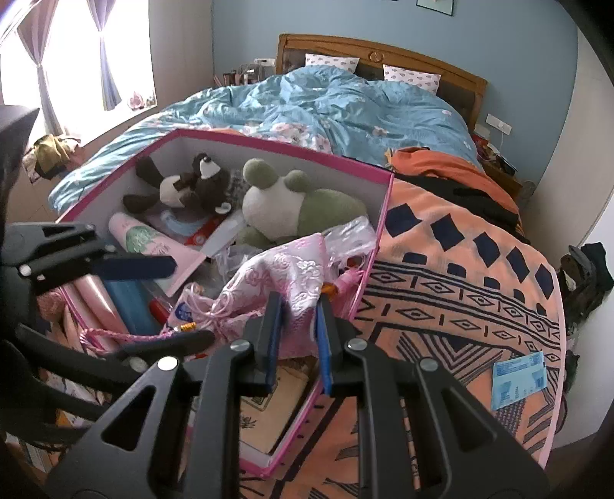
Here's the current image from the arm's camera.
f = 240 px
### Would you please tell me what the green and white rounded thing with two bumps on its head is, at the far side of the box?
A plush frog toy

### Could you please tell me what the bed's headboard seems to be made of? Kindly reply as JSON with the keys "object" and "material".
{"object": "headboard", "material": "wood"}

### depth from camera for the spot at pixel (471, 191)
461 mm

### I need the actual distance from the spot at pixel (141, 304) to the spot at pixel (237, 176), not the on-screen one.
167 mm

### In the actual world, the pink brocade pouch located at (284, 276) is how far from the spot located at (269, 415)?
86 mm

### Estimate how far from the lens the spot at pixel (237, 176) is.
250 mm

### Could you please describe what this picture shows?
A black gripper is holding a pink and white patterned fabric item over an open pink-edged box of toys and assorted items, with a patterned orange cloth beside it and a bed with rumpled blue bedding in the background.

